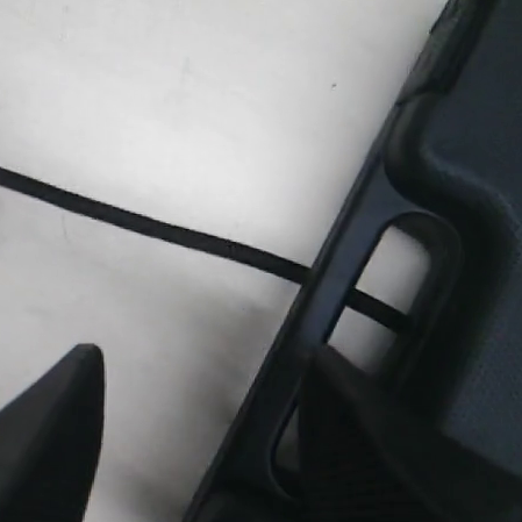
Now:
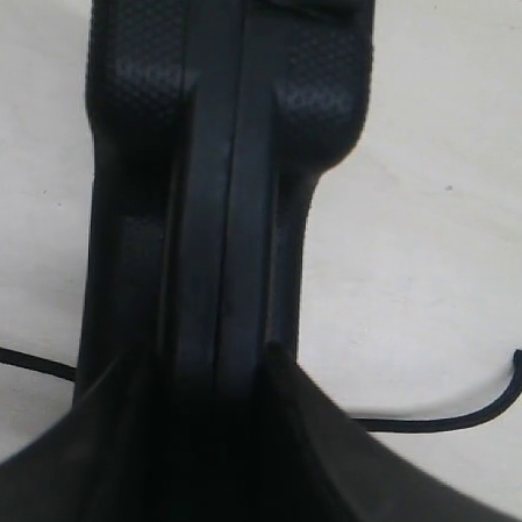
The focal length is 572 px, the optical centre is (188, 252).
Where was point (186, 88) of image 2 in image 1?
moved
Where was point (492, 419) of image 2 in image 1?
out of view
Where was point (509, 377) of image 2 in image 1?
out of view
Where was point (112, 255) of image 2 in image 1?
moved
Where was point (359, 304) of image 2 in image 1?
out of view
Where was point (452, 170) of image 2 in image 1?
out of view
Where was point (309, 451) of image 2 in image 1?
on the gripper
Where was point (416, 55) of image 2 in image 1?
out of view
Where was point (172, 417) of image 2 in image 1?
moved
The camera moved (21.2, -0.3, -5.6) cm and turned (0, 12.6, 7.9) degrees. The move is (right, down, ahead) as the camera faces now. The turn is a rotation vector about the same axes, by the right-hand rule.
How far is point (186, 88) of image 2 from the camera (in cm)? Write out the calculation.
In image 1: it moved, so can't triangulate
Estimated depth ≈ 11.0 cm
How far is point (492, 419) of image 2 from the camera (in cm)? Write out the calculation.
In image 1: out of view, so can't triangulate
Estimated depth ≈ 34.2 cm
